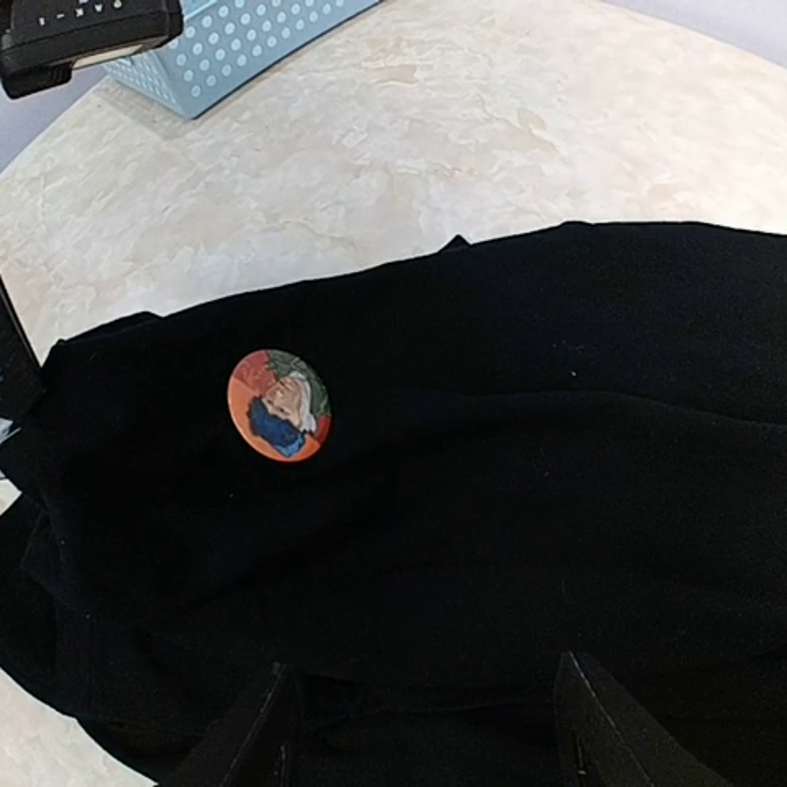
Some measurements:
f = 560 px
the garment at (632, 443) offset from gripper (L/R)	85 mm to the right
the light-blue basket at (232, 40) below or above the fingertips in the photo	above
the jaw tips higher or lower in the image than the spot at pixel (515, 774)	higher
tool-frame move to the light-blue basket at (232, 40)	137 mm to the left, 183 mm up, 362 mm forward
